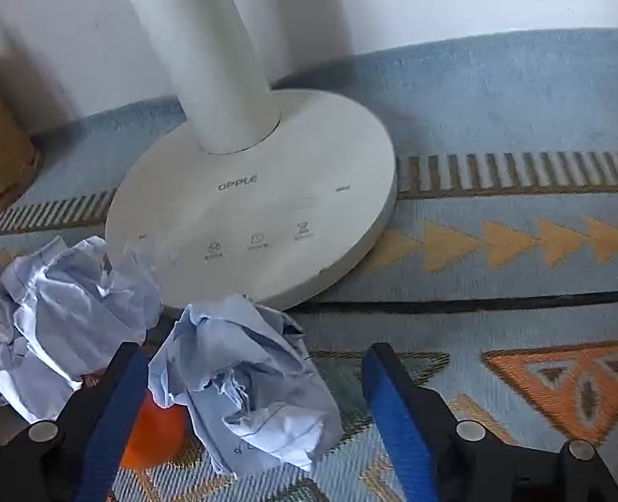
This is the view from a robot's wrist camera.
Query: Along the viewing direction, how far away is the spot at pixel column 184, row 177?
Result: 21.3cm
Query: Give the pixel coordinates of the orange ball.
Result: column 153, row 431
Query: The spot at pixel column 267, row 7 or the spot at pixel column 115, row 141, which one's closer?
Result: the spot at pixel column 267, row 7
